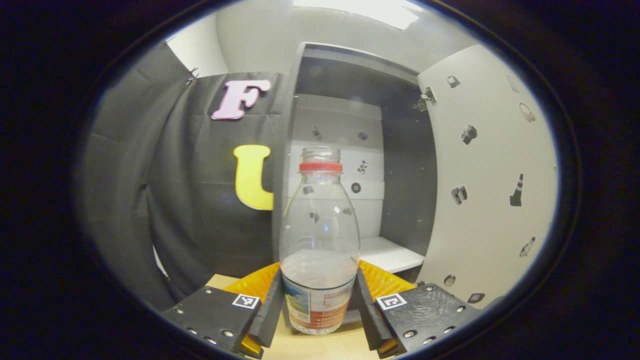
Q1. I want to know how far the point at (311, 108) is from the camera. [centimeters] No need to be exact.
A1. about 61 centimeters

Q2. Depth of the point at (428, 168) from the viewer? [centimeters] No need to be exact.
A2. about 38 centimeters

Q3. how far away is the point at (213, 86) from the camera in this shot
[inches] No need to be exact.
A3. about 26 inches

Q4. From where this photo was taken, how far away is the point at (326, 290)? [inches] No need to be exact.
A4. about 3 inches

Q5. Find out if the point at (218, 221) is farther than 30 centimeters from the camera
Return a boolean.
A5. true

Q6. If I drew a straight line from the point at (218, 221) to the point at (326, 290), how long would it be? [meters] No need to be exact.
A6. about 0.74 meters

